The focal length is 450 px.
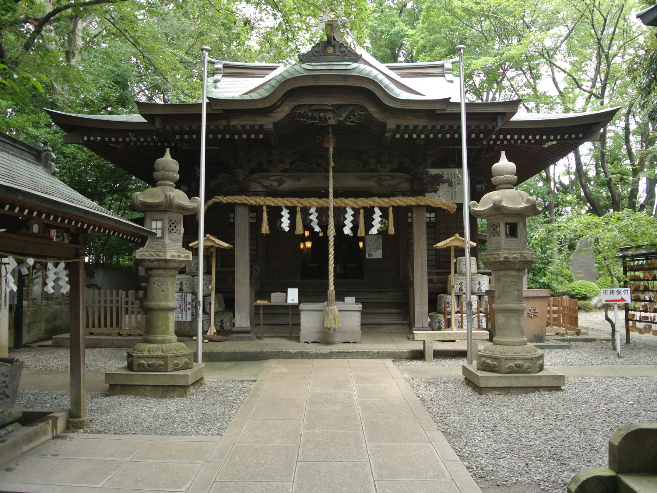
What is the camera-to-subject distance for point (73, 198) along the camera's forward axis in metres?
4.71

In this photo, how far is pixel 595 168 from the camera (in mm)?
21369

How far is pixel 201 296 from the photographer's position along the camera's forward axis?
654 centimetres

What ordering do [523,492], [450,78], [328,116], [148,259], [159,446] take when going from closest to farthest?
[523,492]
[159,446]
[148,259]
[328,116]
[450,78]

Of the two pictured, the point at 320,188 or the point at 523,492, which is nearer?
the point at 523,492

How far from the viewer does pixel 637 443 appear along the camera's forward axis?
111 inches

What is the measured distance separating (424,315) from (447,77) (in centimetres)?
776

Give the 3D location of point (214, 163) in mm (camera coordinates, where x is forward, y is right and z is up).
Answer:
(10660, -2714, 1993)

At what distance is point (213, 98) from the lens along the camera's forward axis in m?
7.68

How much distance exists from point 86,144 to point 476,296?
861 centimetres

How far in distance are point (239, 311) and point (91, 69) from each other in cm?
888

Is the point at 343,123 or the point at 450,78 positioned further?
the point at 450,78

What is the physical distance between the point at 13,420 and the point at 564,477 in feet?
15.2

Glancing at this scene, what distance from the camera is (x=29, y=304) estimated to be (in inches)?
383

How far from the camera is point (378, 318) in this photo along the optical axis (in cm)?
1027

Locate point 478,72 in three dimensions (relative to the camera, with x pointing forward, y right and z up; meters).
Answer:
(19.44, 6.55, 7.58)

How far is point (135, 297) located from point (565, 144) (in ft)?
32.2

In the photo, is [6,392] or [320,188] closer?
[6,392]

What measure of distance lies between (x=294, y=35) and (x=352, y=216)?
14.2 ft

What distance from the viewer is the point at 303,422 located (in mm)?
4591

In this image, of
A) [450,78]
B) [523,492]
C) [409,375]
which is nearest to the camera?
[523,492]

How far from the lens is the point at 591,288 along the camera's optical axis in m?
18.3

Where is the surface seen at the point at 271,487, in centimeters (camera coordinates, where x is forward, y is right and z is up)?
(319, -41, -172)
